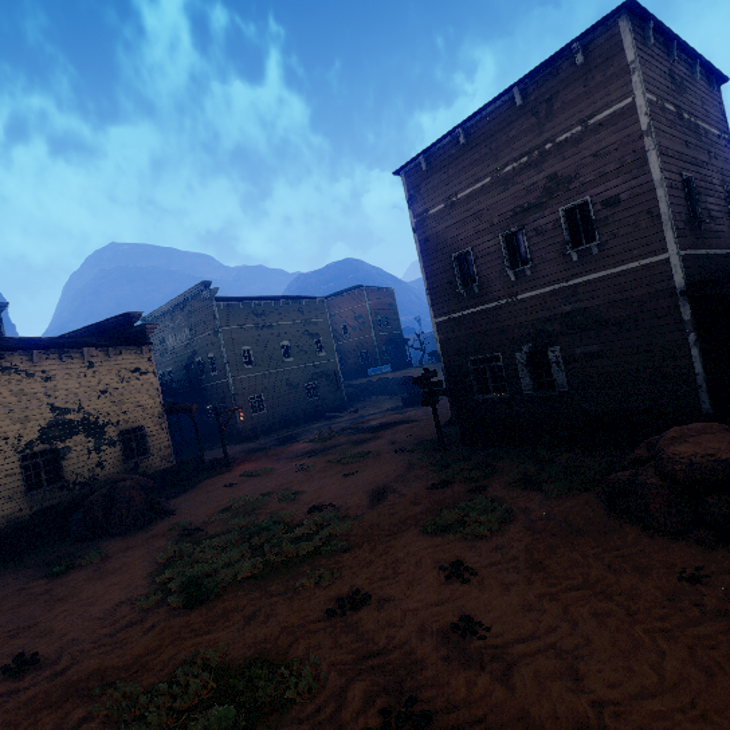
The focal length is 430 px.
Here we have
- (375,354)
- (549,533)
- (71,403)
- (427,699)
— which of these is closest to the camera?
(427,699)

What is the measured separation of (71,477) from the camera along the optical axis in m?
16.2

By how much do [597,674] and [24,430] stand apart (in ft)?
59.2

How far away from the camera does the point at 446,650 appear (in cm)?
562

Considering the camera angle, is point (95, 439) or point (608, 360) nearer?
point (608, 360)

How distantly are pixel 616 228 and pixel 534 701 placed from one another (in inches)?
442

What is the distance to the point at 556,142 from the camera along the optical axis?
12.6 m

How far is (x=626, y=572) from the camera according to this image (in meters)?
6.66

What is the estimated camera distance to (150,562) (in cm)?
1107

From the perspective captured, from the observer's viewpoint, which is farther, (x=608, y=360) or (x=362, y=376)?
(x=362, y=376)

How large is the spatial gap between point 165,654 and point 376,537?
466cm

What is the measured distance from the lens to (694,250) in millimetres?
11755

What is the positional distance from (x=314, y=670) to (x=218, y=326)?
29.9 meters

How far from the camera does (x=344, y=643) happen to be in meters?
6.18

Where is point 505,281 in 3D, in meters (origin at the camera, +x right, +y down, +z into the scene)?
(4.60, -2.77, 14.50)

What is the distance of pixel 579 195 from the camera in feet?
40.6

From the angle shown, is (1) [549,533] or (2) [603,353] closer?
(1) [549,533]

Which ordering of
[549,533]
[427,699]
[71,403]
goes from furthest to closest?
[71,403], [549,533], [427,699]

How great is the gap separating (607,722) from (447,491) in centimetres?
761

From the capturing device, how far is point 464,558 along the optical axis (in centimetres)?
795

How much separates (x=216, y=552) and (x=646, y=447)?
33.8ft

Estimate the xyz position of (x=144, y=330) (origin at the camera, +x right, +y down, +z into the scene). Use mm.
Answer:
(-10862, -1662, 20493)

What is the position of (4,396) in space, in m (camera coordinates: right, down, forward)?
(-12.79, 1.13, 14.53)
